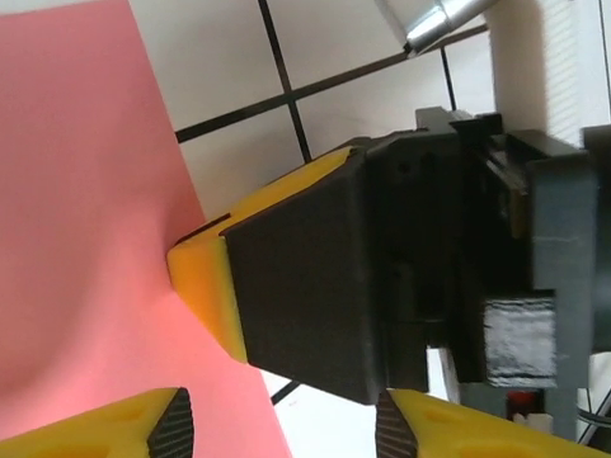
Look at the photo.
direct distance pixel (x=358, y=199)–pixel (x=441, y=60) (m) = 0.160
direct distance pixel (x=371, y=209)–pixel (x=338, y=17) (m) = 0.114
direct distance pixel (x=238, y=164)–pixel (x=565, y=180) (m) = 0.108
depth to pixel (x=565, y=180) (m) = 0.083
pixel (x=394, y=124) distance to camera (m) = 0.221
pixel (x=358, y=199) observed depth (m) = 0.110
